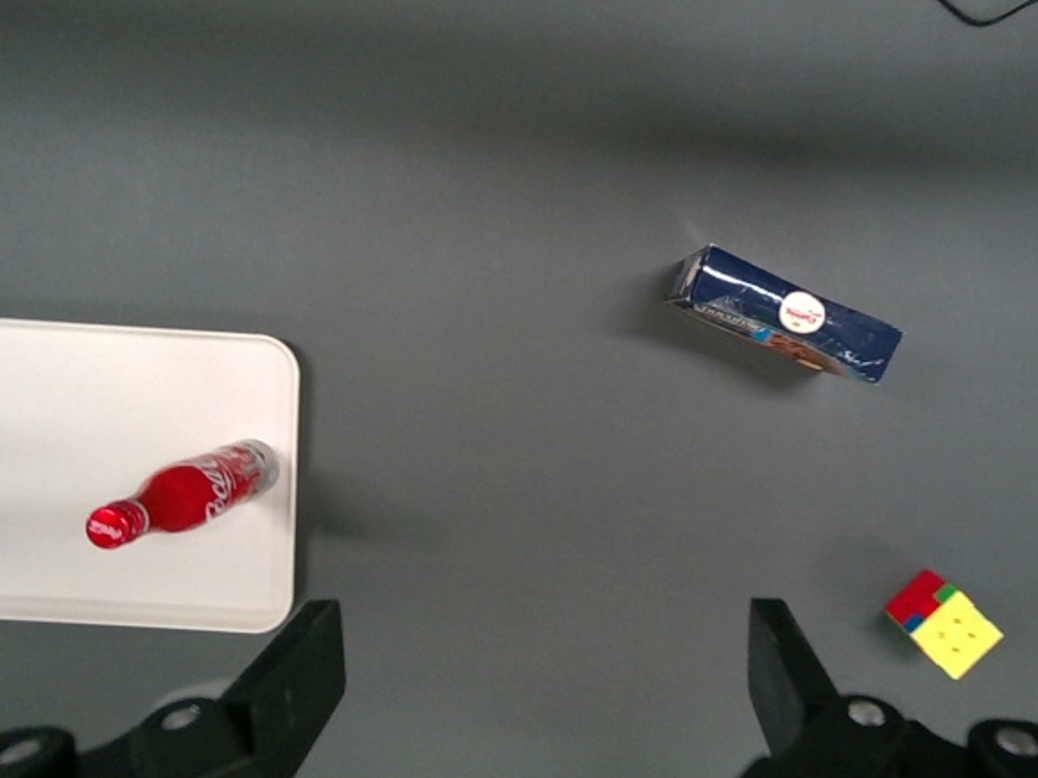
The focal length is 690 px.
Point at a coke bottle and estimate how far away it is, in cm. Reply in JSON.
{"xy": [181, 495], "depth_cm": 48.5}
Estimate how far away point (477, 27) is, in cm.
59.8
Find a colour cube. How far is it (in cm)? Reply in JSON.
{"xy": [945, 624], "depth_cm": 58.3}
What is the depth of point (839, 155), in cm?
61.0
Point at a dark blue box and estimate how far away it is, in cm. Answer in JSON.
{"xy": [784, 314], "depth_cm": 49.2}
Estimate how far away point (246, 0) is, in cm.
59.3
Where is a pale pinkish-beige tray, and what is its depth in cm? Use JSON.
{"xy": [108, 411], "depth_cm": 61.1}
